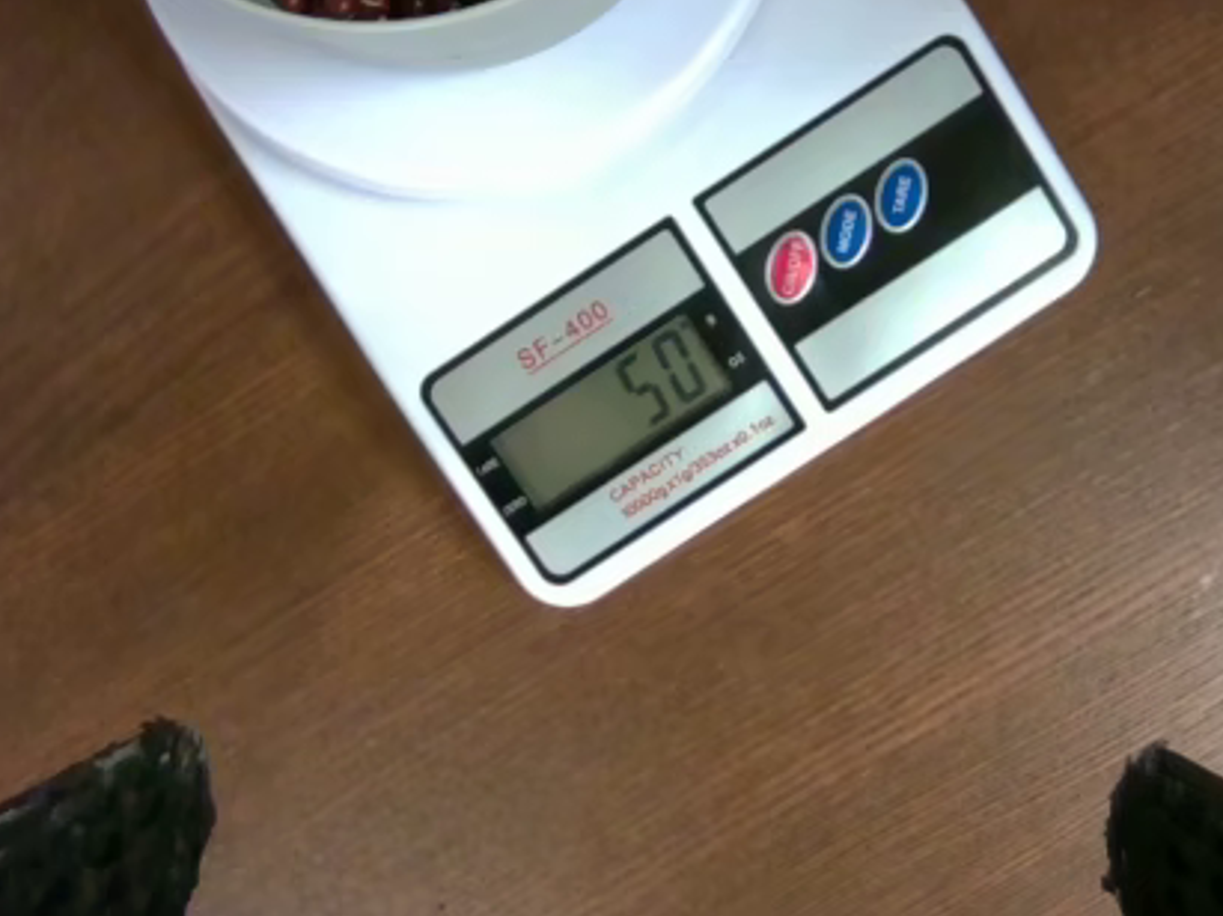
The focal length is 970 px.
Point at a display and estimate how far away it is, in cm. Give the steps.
Location: (626, 405)
Edge pixels: (515, 477), (709, 350)
Span in the image = sqrt((709 - 515)^2 + (477 - 350)^2) = 232 px
True span: about 5.1 cm
Distance from the camera = focal length * true span / span in the image = 970 * 5.1 / 232 = 21.3 cm
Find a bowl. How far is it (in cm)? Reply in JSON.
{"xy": [513, 25], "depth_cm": 16.5}
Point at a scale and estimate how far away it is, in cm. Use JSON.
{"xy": [665, 239], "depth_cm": 21.1}
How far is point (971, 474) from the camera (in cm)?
22.8
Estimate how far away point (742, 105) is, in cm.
21.0
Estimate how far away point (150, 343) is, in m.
0.239
